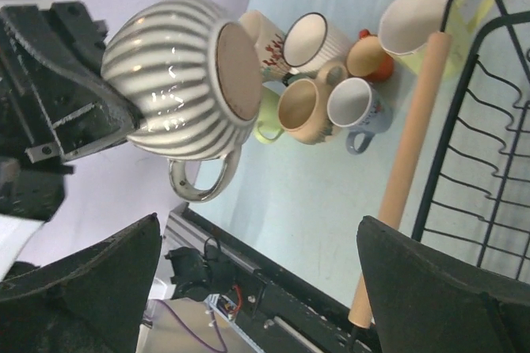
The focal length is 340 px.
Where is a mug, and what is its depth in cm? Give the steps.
Location: (358, 109)
Edge pixels: (336, 88), (374, 135)
Size in the image = sqrt((374 - 336)^2 + (135 - 88)^2) = 60 px
Actual size ≈ 8.7 cm
Distance from the camera = focal length * actual size / size in the image = 340 * 8.7 / 60 = 49.3 cm
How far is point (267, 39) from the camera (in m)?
0.559
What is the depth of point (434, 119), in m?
0.460
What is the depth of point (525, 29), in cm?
40.0
